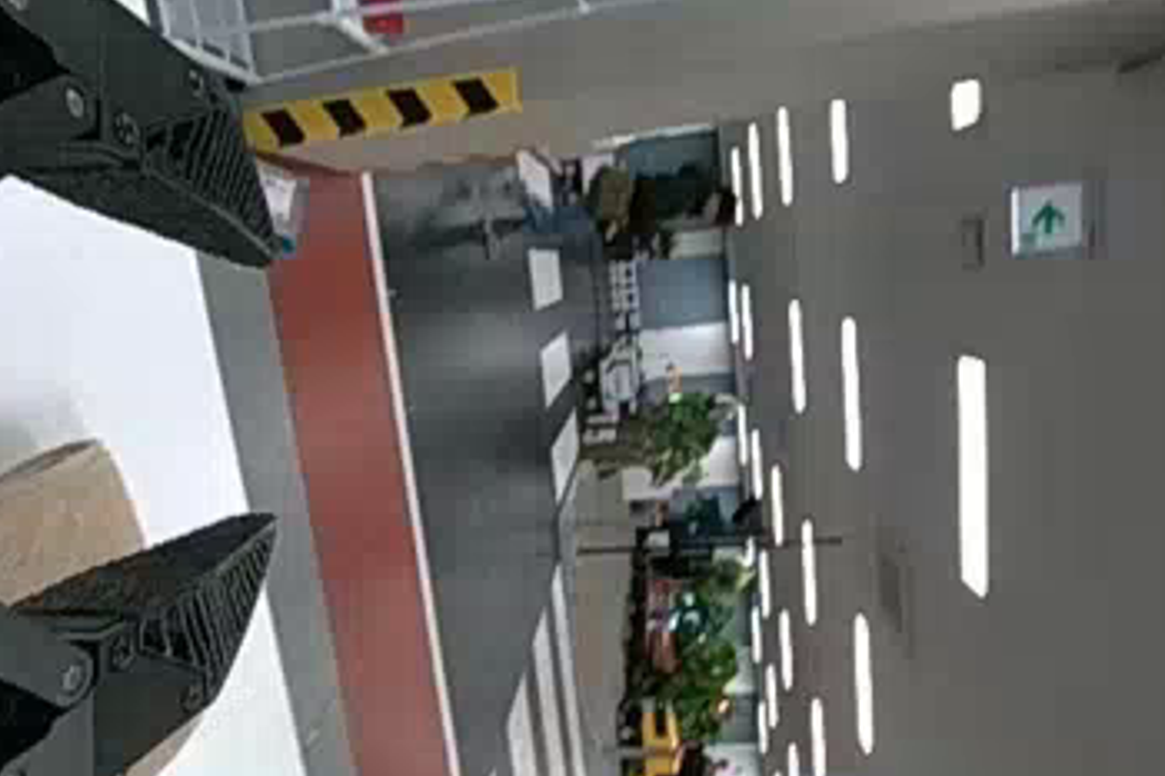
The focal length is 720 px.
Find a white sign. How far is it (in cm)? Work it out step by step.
Pixel: (1046, 204)
Edge pixels: (1050, 184), (1050, 251)
Apparent size = 251 - 184 = 67 px
Actual size ≈ 23.6 cm
Distance = focal length × actual size / apparent size = 720 × 23.6 / 67 = 253.6 cm
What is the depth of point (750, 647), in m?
14.13
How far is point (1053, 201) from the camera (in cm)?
256.2
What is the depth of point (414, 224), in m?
3.52
